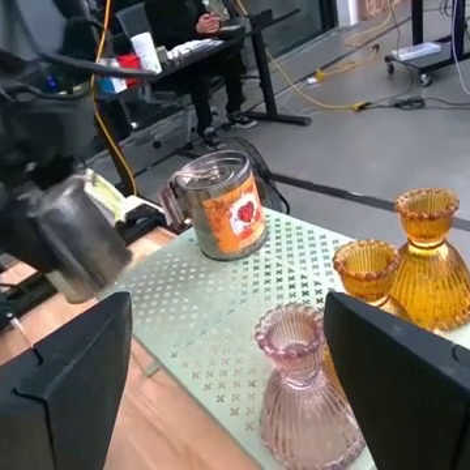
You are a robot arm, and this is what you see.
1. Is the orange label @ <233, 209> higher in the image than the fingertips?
Yes.
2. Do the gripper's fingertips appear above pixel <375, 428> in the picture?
Yes.
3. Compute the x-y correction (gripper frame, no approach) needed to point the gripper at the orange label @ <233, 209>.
Go 24 millimeters right and 66 millimeters down.
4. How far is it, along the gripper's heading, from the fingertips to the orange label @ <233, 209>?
Looks like 297 millimeters.
